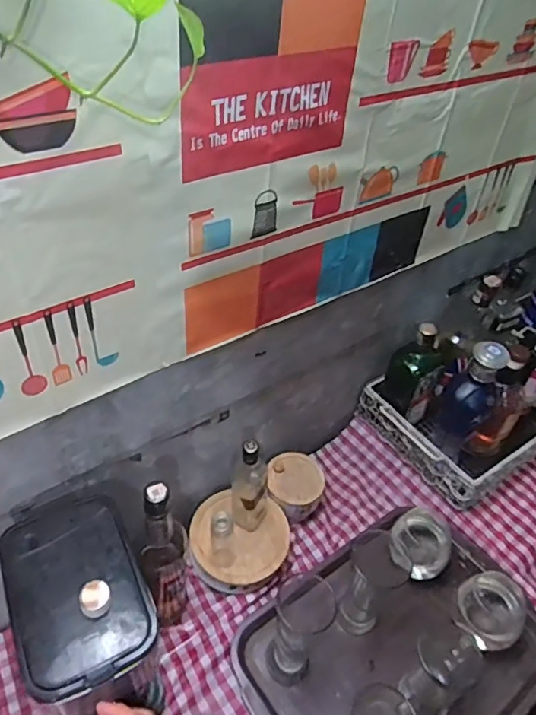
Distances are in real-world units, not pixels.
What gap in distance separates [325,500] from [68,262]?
0.637m

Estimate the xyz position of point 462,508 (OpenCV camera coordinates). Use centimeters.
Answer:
(31.7, 24.5, 90.9)

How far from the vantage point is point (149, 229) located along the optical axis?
0.526m

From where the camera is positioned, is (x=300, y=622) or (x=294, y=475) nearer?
(x=300, y=622)

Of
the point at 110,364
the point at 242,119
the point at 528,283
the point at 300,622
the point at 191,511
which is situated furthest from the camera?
the point at 528,283

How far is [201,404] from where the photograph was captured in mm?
754

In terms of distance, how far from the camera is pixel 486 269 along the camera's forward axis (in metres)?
1.042

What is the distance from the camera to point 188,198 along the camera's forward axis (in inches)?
21.08

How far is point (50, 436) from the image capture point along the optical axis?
0.612 meters

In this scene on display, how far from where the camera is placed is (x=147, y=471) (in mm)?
757

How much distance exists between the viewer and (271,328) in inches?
28.79

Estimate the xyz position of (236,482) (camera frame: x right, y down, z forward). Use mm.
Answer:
(-47, 186, 812)

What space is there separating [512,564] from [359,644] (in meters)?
0.276

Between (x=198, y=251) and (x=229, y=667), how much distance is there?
56.2 centimetres

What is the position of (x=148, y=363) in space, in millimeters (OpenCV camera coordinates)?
(-144, 6, 639)

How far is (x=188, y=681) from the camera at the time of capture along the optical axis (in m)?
0.734

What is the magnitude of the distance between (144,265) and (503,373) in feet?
2.076

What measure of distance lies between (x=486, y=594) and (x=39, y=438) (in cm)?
66.2

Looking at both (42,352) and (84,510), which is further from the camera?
(84,510)

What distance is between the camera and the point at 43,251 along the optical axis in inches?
18.57

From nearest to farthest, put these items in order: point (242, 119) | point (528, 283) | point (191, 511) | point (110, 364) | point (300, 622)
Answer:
point (242, 119), point (110, 364), point (300, 622), point (191, 511), point (528, 283)

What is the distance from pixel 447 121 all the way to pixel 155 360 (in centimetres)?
49.8

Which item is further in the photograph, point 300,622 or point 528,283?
point 528,283
